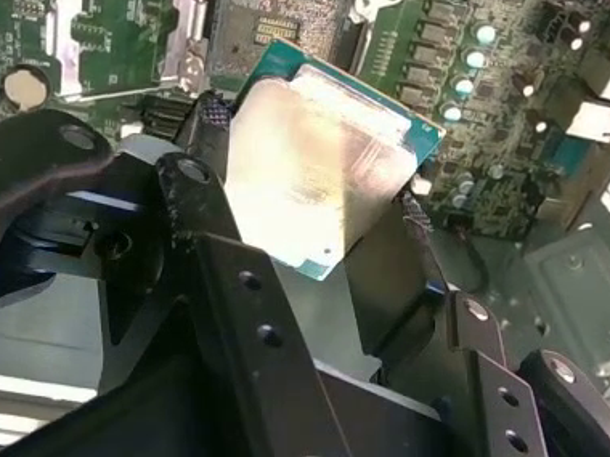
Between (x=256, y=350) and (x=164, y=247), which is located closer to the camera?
(x=256, y=350)

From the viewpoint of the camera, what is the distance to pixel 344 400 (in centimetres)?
8.6

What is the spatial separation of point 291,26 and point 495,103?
0.353 feet

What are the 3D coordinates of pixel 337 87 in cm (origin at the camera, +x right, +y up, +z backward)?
(0.7, 3.0, -13.6)

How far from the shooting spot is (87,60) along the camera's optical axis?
294 mm

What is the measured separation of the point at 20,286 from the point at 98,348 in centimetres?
14.6

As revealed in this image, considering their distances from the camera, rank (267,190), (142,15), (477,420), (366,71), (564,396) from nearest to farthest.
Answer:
1. (477,420)
2. (564,396)
3. (267,190)
4. (142,15)
5. (366,71)

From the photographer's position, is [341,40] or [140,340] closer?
[140,340]

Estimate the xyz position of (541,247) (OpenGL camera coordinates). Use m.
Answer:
(0.114, -0.009, -0.316)

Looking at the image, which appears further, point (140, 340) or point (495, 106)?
point (495, 106)

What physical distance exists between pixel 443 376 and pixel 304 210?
0.06 meters

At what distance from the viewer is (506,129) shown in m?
0.33

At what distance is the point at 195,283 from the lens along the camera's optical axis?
0.09m

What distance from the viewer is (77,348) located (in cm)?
22.8

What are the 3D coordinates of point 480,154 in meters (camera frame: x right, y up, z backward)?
(0.090, 0.038, -0.335)

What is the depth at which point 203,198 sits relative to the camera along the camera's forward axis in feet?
0.34

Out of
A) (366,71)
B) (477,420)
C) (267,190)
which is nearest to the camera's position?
(477,420)

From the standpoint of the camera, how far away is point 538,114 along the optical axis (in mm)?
319

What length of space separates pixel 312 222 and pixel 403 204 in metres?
0.02

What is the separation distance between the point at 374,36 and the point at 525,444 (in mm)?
237

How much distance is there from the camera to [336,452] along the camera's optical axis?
6.7 cm

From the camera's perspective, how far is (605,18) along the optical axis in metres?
0.29

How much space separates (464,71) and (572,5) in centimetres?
5.3
